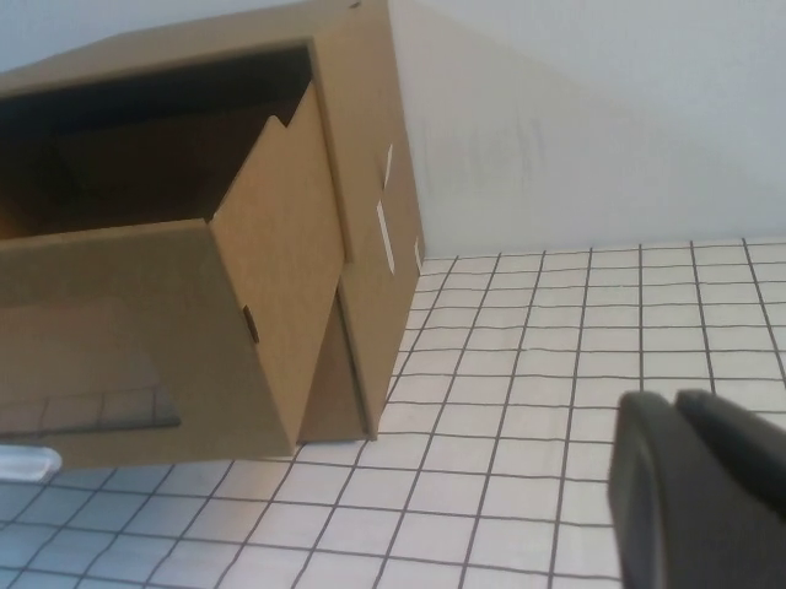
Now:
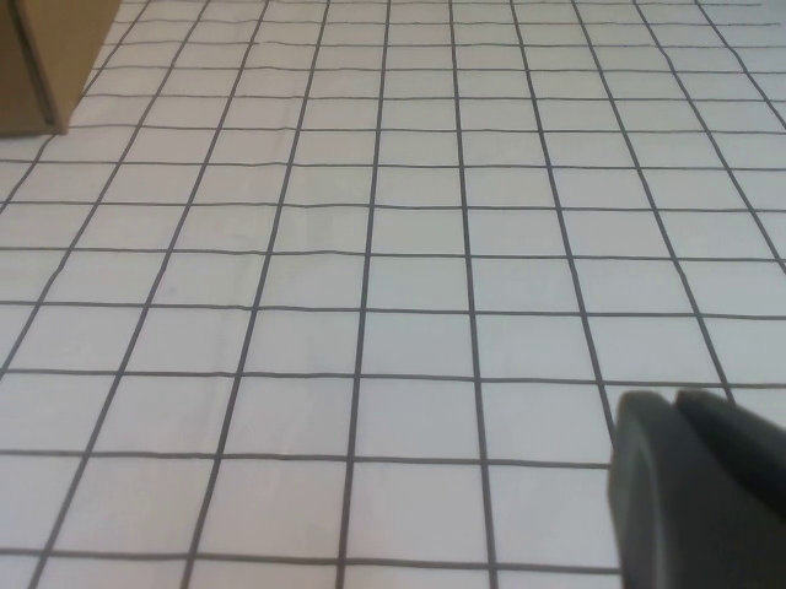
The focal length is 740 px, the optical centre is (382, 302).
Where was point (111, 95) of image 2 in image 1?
[408, 402]
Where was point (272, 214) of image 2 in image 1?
[550, 531]
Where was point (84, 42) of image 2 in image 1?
[388, 357]
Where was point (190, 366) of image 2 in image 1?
out of view
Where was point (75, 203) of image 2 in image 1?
[386, 509]
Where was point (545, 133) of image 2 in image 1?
out of view
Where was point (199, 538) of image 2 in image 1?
out of view
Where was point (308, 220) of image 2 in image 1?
[584, 540]
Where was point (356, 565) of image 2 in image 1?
out of view
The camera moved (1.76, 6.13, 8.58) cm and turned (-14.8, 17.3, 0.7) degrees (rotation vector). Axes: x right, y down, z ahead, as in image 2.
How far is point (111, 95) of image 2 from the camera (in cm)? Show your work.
Same point in image 1: (408, 402)
Lens distortion: small
Without the rotation = (408, 402) rotated by (14.8, -17.3, -0.7) degrees = (179, 209)
Parallax in y = 209 − 95 = 114 px
Pixels from centre = 209 − 302 = -93 px
Depth = (focal length × move down − pixels from centre × move ahead) / parallax = (740 × 6.13 − (-93) × 8.58) / 114 = (4536.2 − (-797.94)) / 114 = 5334.14 / 114 = 46.8 cm
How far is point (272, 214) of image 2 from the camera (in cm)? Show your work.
Same point in image 1: (550, 531)
Lens distortion: small
Without the rotation = (550, 531) rotated by (14.8, -17.3, -0.7) degrees = (322, 328)
Parallax in y = 328 − 214 = 114 px
Pixels from centre = 328 − 302 = 26 px
Depth = (focal length × move down − pixels from centre × move ahead) / parallax = (740 × 6.13 − 26 × 8.58) / 114 = (4536.2 − 223.08) / 114 = 4313.12 / 114 = 37.8 cm
